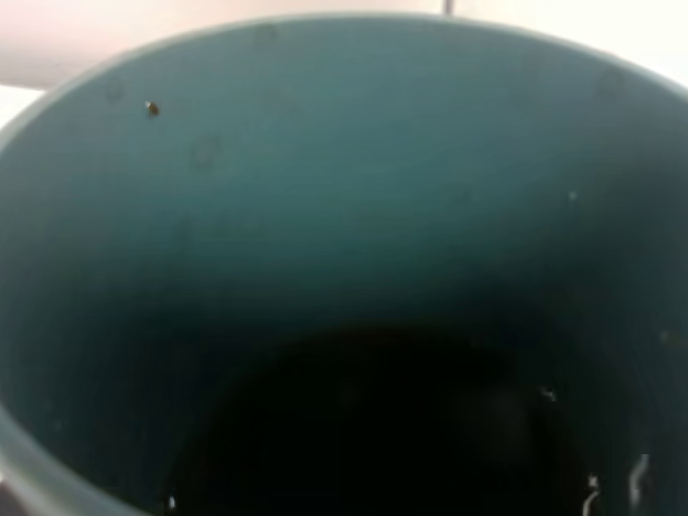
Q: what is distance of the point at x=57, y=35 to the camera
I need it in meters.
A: I'd estimate 0.427 meters.
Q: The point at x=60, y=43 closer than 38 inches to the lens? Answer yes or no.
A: yes
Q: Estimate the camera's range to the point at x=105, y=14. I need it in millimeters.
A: 407 millimeters from the camera.
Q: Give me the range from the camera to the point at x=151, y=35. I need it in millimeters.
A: Around 409 millimeters.
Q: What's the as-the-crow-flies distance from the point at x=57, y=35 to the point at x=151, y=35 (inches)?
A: My estimate is 2.6 inches.
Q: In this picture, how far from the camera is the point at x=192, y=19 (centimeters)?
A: It's 39.6 centimeters away.
